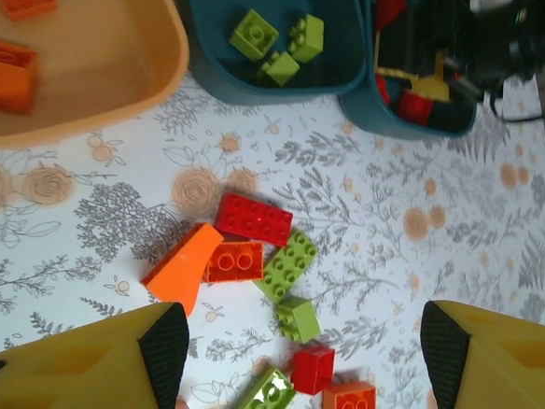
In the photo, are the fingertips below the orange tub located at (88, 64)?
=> Yes.
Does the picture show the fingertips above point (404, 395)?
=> Yes.
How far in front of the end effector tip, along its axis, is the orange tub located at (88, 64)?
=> Around 21.9cm.
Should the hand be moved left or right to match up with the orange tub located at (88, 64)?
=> Left.
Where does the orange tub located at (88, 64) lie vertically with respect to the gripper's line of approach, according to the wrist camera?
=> 3.4cm up.
